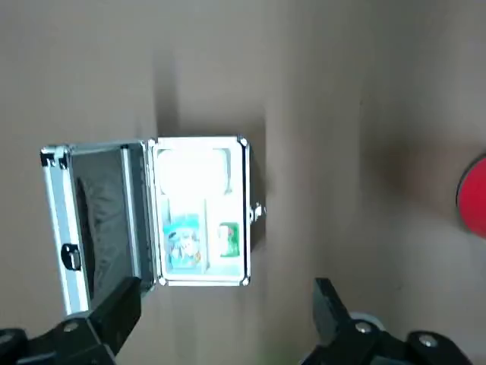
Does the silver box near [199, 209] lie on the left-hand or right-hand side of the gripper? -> For the silver box near [199, 209], it's left.
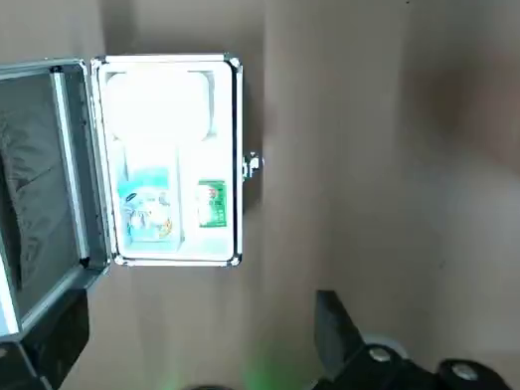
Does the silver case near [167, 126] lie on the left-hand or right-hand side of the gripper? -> For the silver case near [167, 126], it's left.
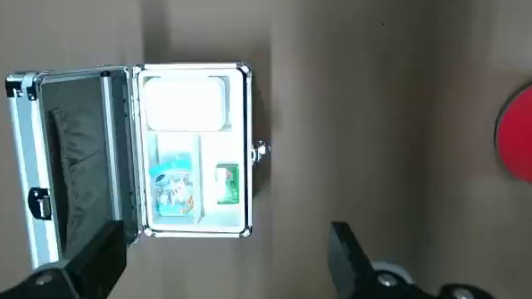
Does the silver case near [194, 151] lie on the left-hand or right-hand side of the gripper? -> For the silver case near [194, 151], it's left.
